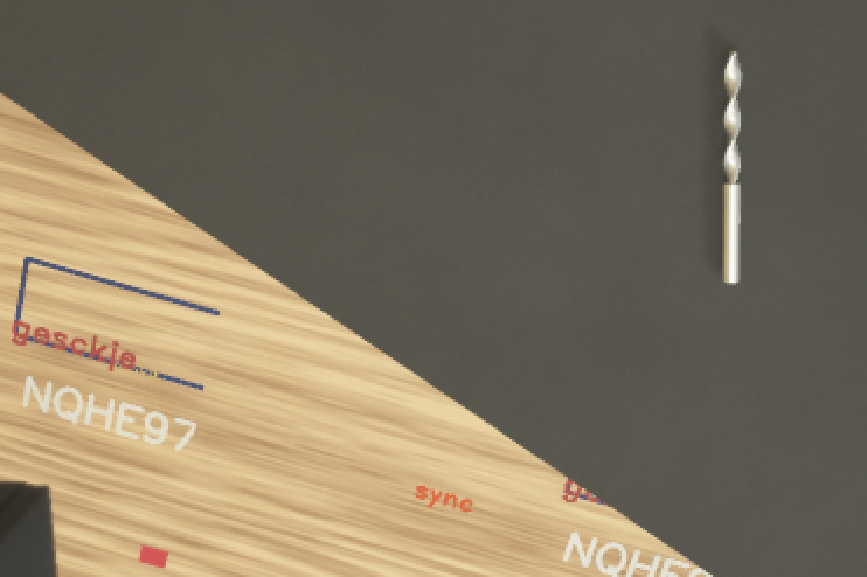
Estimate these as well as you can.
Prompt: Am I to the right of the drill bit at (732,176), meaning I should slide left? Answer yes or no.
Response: No

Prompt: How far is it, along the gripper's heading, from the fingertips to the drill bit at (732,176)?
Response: 27.8 centimeters

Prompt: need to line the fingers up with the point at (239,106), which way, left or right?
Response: Left

